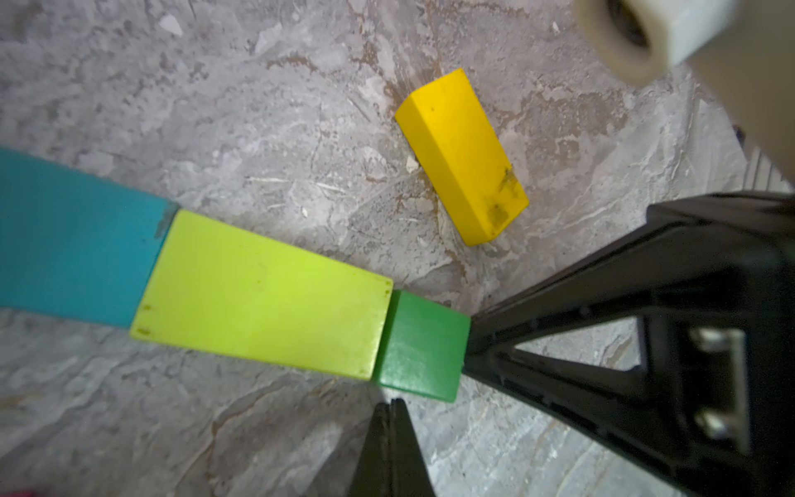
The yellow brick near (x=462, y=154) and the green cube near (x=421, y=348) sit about 6.7 centimetres from each other.
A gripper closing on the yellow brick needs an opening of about 3.2 centimetres.
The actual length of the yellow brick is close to 5.9 centimetres.
